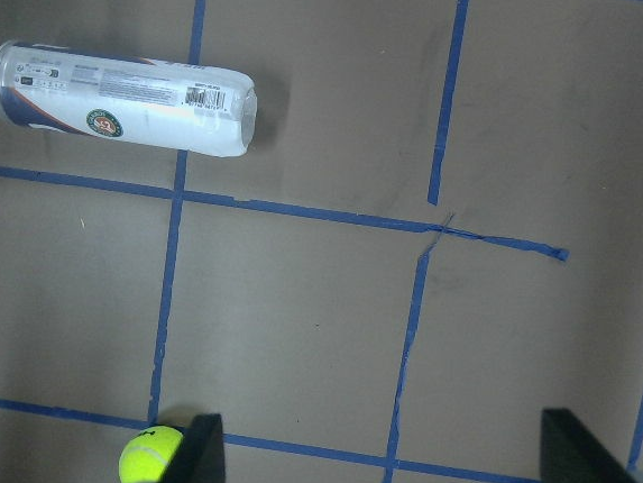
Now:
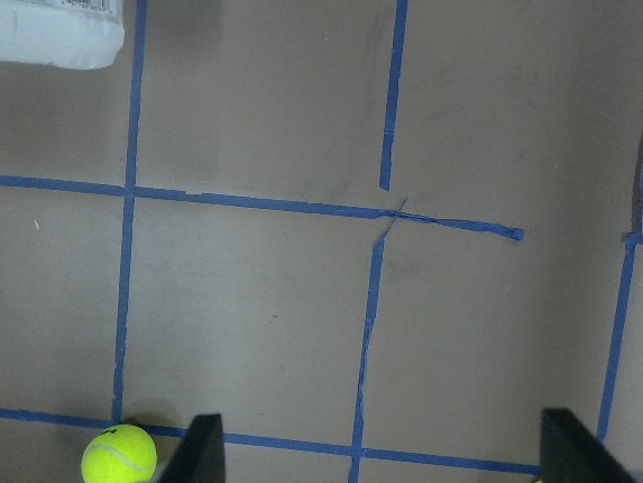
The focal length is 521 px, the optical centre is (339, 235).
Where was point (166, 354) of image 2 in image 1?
[206, 358]
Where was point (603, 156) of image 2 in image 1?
out of view
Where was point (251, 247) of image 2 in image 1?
[297, 256]
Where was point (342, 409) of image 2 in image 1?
[379, 420]
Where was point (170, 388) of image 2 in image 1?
[207, 391]
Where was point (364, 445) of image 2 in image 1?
[398, 457]
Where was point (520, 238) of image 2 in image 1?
[564, 259]
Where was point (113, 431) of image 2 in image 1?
[152, 433]
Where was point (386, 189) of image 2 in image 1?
[434, 204]
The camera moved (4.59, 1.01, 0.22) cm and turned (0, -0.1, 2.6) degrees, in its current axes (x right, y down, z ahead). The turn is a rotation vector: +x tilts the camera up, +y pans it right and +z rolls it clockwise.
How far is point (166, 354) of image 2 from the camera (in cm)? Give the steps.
Match in image 1: (206, 358)
Lens distortion: small
Corrected for the turn = (206, 358) rotated by (0, 0.1, -2.6) degrees = (213, 364)
Shift in x = 213 − 166 = 47 px
Pixels from centre = 213 − 339 = -126 px
Depth = (focal length × move right − pixels from centre × move ahead) ÷ shift = (521 × 4.59 − (-126) × 0.22) ÷ 47 = (2391.39 − (-27.72)) ÷ 47 = 2419.11 ÷ 47 = 51.5 cm
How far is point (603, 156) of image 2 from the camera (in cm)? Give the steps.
Match in image 1: out of view, so can't triangulate
Depth ≈ 48.8 cm
